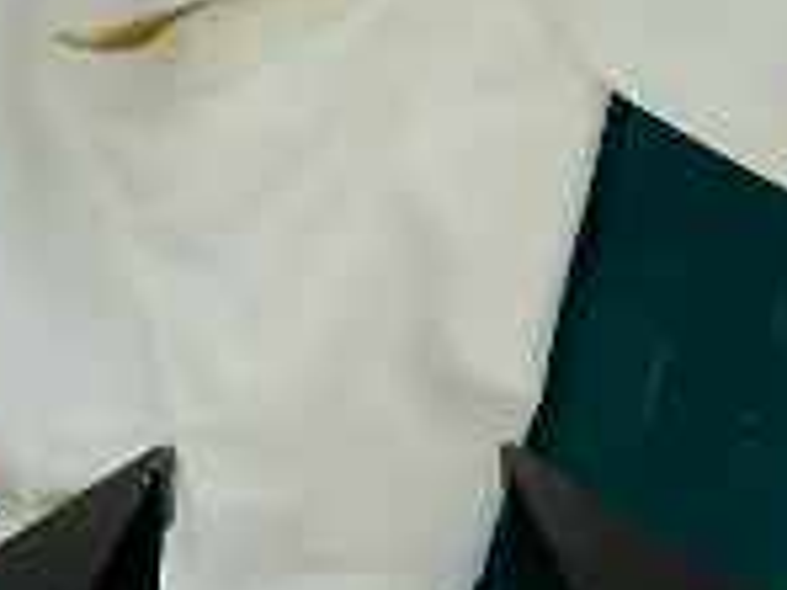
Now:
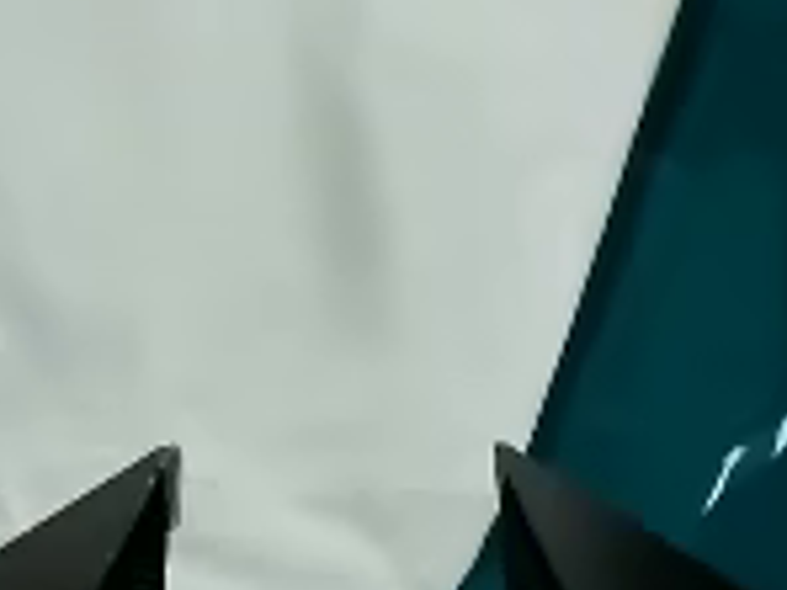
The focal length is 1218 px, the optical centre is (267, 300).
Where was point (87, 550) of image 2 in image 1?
on the gripper
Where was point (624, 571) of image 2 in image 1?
on the gripper
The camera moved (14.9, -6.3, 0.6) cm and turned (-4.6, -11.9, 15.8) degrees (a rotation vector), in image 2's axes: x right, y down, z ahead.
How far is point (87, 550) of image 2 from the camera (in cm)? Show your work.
Same point in image 1: it moves with the camera, so can't triangulate
Depth ≈ 13.2 cm
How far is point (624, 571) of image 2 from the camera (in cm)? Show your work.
Same point in image 1: it moves with the camera, so can't triangulate
Depth ≈ 12.4 cm
